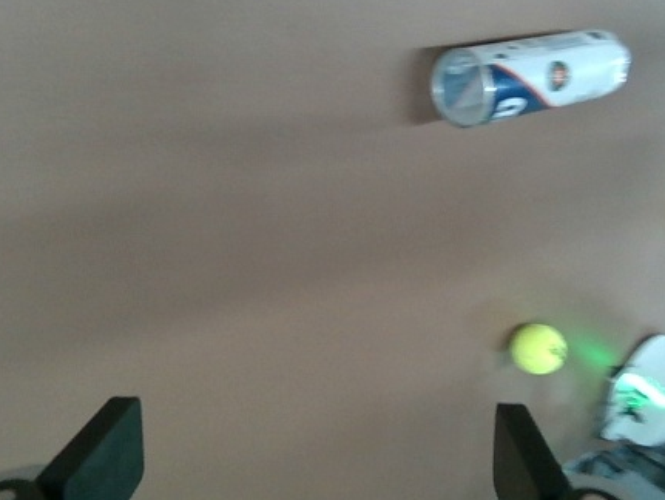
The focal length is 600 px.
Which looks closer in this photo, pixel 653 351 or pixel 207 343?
pixel 207 343

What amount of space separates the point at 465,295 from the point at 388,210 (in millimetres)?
191

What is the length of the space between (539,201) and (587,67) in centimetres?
20.2

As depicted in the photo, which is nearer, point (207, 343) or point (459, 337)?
point (207, 343)

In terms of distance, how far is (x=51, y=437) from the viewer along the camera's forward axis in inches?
20.70

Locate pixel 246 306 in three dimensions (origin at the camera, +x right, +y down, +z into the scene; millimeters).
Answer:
(-81, 52, 574)

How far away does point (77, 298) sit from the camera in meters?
0.485

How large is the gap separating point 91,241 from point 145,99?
0.118 metres

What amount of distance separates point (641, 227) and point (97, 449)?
93.7cm

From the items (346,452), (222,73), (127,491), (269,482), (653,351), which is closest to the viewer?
(127,491)

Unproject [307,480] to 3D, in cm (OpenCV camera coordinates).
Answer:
(-2.8, 27.3, 72.9)

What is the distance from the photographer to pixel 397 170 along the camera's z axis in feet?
1.972

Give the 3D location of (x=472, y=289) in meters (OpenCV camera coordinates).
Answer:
(0.175, 0.048, 0.744)

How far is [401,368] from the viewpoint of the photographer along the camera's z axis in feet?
2.409

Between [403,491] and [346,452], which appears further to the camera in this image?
[403,491]

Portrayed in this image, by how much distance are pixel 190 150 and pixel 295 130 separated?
0.310 ft

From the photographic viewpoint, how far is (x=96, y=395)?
0.532m

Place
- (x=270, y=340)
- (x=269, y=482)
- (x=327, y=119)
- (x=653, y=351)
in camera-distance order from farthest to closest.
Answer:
(x=653, y=351)
(x=269, y=482)
(x=270, y=340)
(x=327, y=119)

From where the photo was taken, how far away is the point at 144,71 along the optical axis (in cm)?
43.6

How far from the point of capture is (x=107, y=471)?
137mm

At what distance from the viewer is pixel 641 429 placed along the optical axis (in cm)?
105.8

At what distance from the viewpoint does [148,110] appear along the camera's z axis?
1.476 ft

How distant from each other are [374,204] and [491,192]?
169 mm
